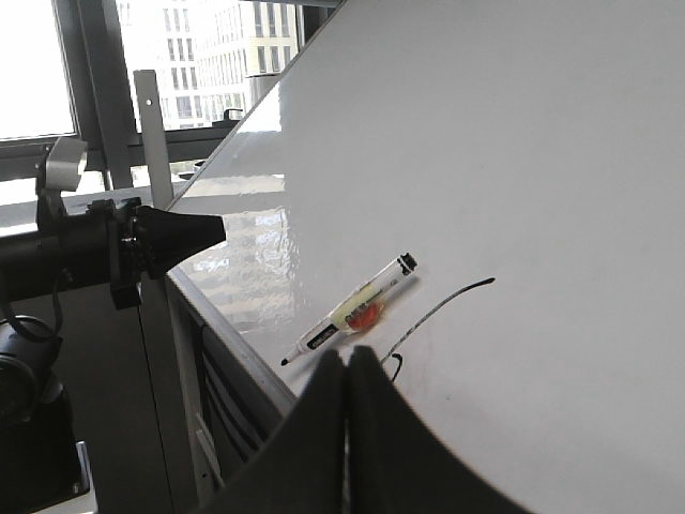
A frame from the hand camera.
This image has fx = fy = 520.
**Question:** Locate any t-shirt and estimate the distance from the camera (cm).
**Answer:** not in the image

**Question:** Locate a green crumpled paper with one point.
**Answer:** no green crumpled paper visible

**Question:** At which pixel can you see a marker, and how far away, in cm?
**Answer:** x=353, y=311, 41.8 cm

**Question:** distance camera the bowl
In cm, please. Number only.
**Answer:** no bowl in view

